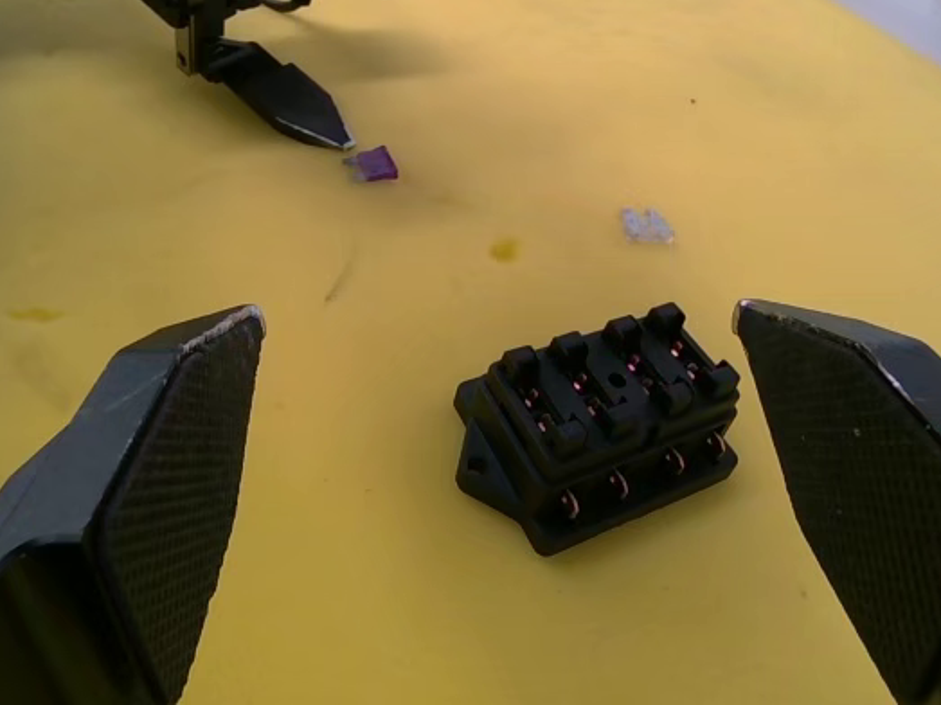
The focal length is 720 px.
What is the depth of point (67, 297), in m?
0.221
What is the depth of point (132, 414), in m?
0.068
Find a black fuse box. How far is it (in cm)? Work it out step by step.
Position in the image: (601, 427)
Edge pixels: (460, 483), (729, 366)
Apparent span = √((729 − 460)² + (483 − 366)²) = 293 px
True span ≈ 7.8 cm
Depth = focal length × true span ÷ apparent span = 720 × 7.8 ÷ 293 = 19.2 cm
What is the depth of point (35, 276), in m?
0.226
